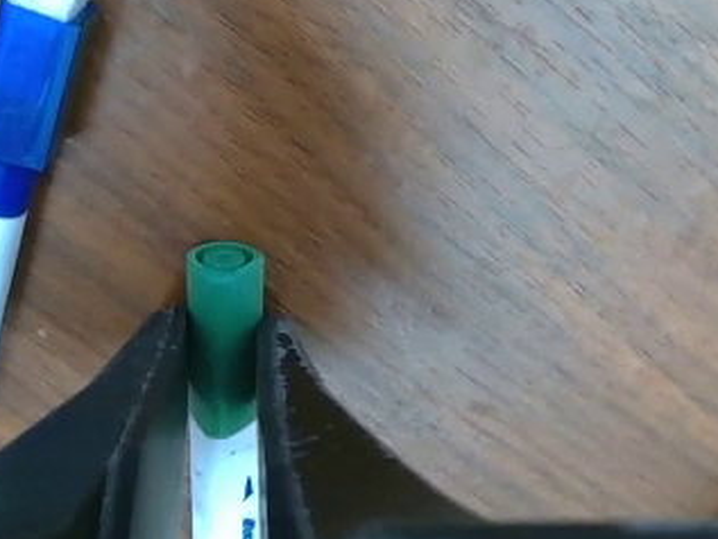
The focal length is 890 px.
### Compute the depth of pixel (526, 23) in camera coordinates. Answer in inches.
about 5.1 inches

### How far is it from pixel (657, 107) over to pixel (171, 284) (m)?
about 0.082 metres

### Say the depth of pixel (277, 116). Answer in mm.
about 134 millimetres

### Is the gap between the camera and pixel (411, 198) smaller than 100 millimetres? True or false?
false

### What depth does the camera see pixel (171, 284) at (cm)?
about 14.6 centimetres

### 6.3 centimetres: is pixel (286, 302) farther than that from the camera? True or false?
true

